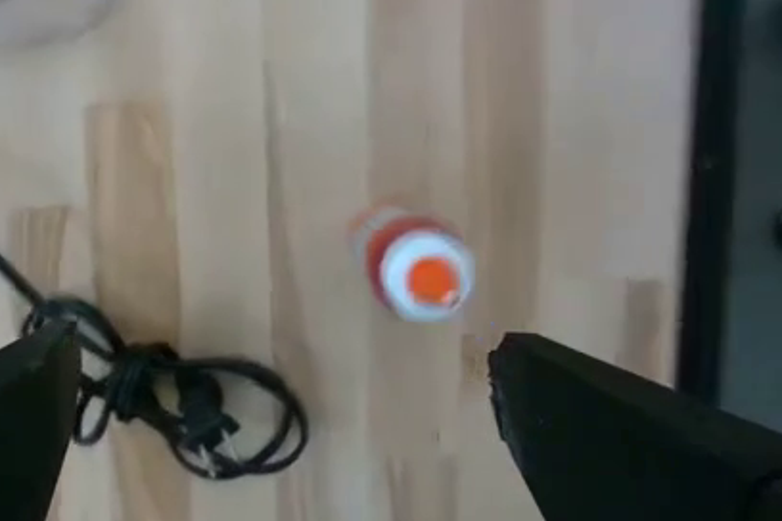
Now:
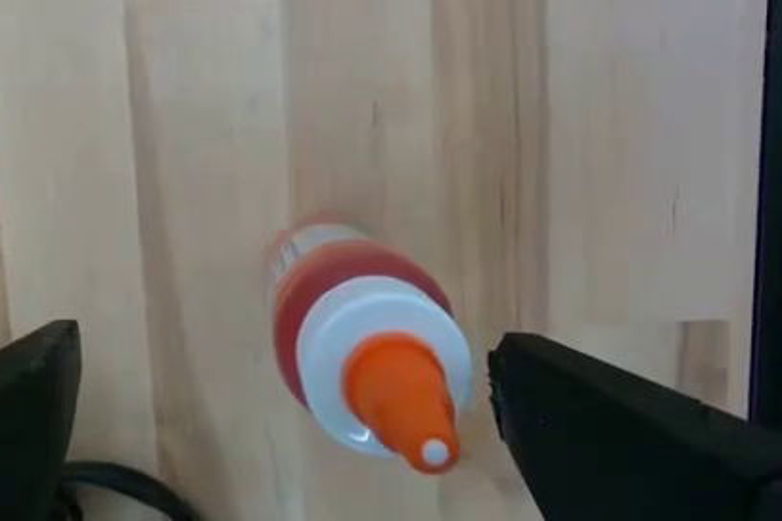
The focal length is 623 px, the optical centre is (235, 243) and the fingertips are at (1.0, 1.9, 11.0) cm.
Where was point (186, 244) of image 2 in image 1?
[298, 217]
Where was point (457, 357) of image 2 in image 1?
[470, 279]
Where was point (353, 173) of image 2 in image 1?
[411, 173]
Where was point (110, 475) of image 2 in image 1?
[242, 365]
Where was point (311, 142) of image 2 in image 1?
[384, 152]
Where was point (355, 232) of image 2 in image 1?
[411, 212]
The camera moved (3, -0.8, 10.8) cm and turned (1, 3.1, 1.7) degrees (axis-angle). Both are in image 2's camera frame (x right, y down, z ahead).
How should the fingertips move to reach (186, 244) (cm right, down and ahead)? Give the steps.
Same point in image 1: (298, 217)
Lens distortion: small
Without the rotation = (298, 217) rotated by (-1, -3.1, -1.7) degrees = (263, 227)
Disparity in x = 263 − 186 = 77 px
Pixels from centre = 263 − 235 = 28 px
Depth = (focal length × move right − pixels from centre × move ahead) / disparity = (623 × 3 − 28 × 10.8) / 77 = (1869 − 302.4) / 77 = 1566.6 / 77 = 20.3 cm
Right of the camera = (x − centre x) × depth / focal length = (186 − 235) × 20.3 / 623 = -1.6 cm
Down from the camera = (y − centre y) × depth / focal length = (244 − 243) × 20.3 / 623 = 0.0 cm
From the fingertips = (right, down, depth) − fingertips = (-1.6, 0.0, 20.3) − (1.0, 1.9, 11.0) = (-2.6, -1.9, 9.3) cm
Would closing now pinch that exact spot? no
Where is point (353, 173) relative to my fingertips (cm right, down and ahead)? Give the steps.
Same point in image 1: (411, 173)
Lens distortion: small, but the shift is too small to rely on once the turn is undone
Estimated depth ≈ 20.1 cm
Right of the camera = (x − centre x) × depth / focal length = (353 − 235) × 20.1 / 623 = 3.8 cm
Down from the camera = (y − centre y) × depth / focal length = (173 − 243) × 20.1 / 623 = -2.3 cm
From the fingertips = (right, down, depth) − fingertips = (3.8, -2.3, 20.1) − (1.0, 1.9, 11.0) = (2.8, -4.2, 9.1) cm
Would closing now pinch that exact spot? no
